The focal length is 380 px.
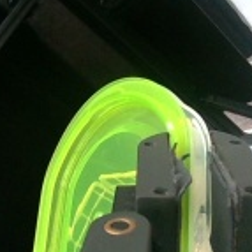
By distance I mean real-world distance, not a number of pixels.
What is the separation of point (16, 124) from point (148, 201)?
1.20 m

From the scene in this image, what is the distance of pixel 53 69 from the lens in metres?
1.34

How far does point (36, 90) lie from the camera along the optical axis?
1288 millimetres

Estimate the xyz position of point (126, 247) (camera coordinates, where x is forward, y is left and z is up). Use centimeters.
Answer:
(6.6, 0.0, -2.1)

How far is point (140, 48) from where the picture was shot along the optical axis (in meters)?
1.38

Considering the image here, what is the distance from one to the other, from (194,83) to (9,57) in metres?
0.68

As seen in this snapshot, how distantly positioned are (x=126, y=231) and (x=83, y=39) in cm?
135.5

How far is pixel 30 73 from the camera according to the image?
1.28 metres

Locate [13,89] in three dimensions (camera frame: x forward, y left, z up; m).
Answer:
(1.238, 0.350, 0.115)

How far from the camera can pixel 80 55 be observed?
4.502 feet

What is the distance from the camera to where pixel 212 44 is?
4.286 feet

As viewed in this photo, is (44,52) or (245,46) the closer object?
(44,52)

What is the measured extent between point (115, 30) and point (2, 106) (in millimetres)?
450

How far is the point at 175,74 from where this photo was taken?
4.763 feet

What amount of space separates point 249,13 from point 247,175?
180.6cm

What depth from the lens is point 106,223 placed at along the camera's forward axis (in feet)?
0.24

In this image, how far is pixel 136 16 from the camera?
1.33 meters

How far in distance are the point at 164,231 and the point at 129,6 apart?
1270 mm

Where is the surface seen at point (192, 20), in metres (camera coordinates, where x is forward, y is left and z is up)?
(1.250, -0.220, 0.344)
